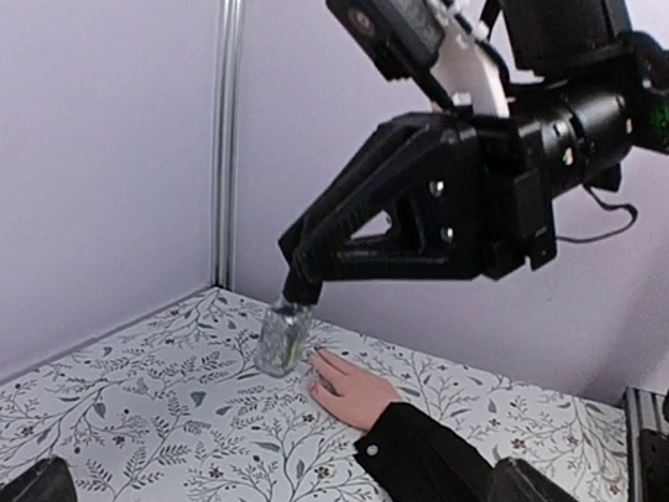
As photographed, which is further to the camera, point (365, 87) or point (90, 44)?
point (365, 87)

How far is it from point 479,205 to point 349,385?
0.413 meters

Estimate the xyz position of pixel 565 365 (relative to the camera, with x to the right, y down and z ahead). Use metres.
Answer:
(0.353, 0.171, 0.691)

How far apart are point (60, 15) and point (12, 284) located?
34.8 cm

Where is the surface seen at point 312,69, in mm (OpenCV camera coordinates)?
(-31, -287, 755)

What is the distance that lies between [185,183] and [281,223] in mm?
178

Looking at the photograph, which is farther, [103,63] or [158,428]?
[103,63]

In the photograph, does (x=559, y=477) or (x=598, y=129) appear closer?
(x=598, y=129)

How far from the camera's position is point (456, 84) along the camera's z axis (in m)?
0.210

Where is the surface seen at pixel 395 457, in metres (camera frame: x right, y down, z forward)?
(0.065, 0.205, 0.469)

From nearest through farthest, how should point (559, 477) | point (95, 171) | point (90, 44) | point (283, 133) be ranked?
point (559, 477)
point (90, 44)
point (95, 171)
point (283, 133)

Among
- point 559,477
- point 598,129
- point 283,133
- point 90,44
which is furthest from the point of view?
point 283,133

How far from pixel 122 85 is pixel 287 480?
553mm

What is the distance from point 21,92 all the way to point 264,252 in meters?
0.500

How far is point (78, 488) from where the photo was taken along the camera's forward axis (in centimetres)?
38.9

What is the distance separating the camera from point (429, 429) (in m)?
0.477

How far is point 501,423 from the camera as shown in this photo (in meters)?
0.566

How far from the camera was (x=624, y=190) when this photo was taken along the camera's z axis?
0.600 metres

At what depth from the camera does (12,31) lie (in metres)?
0.452

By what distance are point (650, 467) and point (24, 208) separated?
0.811 metres

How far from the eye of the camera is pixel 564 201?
0.642 meters

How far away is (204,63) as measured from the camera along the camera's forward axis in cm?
76.7

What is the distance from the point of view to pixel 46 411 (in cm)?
48.0
